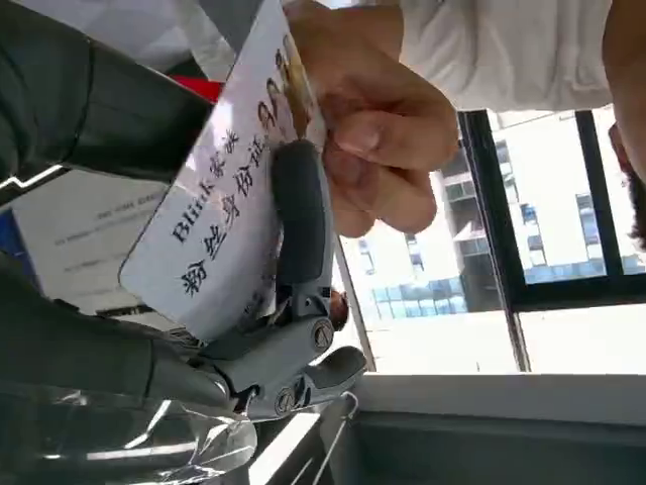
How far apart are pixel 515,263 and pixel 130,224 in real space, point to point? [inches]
126.1 in.

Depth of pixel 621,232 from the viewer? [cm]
317.5 cm.

